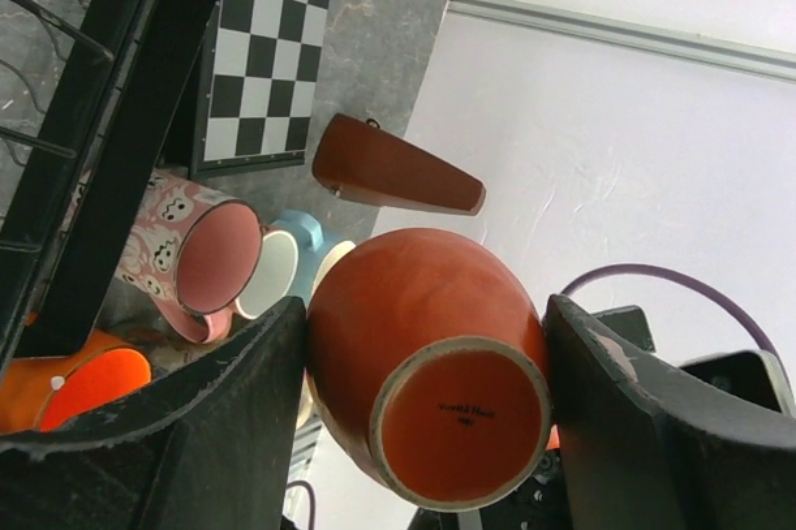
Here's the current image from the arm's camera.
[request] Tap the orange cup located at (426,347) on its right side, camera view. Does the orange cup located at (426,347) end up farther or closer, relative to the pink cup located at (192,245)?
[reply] closer
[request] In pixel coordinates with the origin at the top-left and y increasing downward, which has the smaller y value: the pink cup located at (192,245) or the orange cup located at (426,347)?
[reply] the pink cup
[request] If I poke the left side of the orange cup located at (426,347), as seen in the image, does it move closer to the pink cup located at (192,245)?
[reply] no
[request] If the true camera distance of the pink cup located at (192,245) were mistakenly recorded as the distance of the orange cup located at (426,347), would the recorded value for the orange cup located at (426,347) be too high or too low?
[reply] too high
